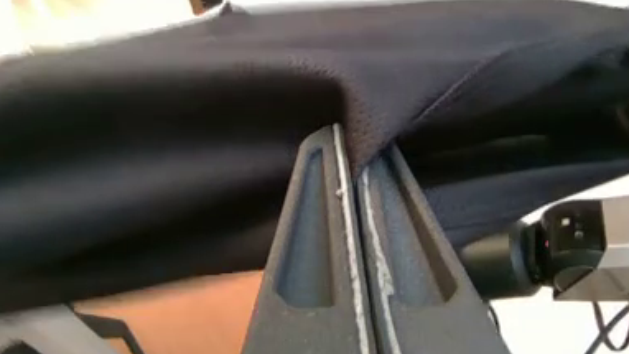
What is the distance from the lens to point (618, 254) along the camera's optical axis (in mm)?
482

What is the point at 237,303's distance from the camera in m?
1.482

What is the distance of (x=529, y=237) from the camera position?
1.801ft

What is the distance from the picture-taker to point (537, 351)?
166.1 centimetres

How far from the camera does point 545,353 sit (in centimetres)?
164.6

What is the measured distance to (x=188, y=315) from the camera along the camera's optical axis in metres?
1.342

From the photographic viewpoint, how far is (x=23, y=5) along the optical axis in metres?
0.809

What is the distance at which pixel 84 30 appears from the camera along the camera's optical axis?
118.9 cm

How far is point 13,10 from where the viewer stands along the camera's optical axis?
2.716 feet

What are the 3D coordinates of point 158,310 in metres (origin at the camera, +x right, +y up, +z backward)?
(-0.372, -0.318, -1.272)
